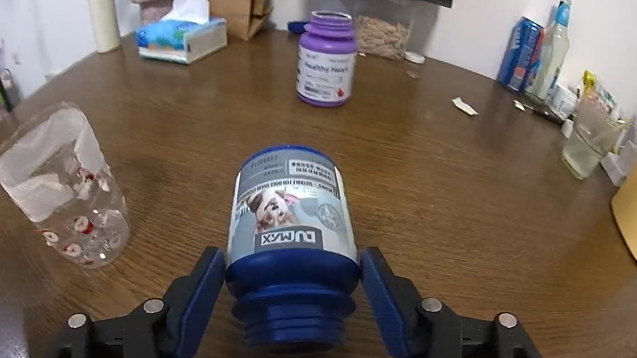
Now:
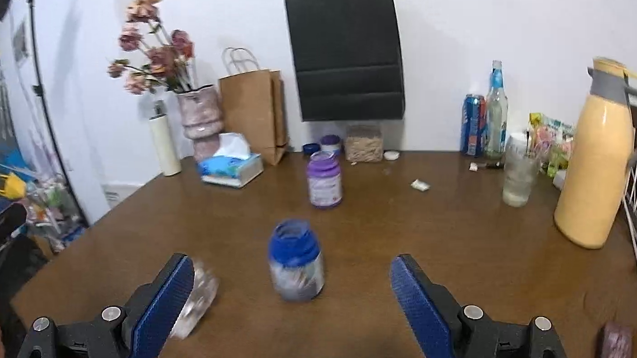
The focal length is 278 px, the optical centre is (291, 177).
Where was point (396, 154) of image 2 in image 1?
[421, 58]
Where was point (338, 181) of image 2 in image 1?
[350, 65]
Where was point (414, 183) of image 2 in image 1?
[457, 102]
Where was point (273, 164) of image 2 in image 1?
[244, 39]
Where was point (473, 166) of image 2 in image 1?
[519, 105]
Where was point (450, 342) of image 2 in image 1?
on the gripper
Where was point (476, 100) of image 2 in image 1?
[534, 27]
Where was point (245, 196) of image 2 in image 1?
[195, 77]
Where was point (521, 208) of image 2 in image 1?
[582, 182]
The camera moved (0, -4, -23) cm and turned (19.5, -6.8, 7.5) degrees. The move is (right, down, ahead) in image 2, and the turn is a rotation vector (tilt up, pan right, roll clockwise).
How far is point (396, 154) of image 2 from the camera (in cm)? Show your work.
In image 1: (421, 58)
Lens distortion: too large to triangulate
Estimated depth ≈ 70.4 cm
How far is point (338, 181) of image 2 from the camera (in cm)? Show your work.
In image 1: (350, 65)
Lens distortion: too large to triangulate
Estimated depth ≈ 51.9 cm
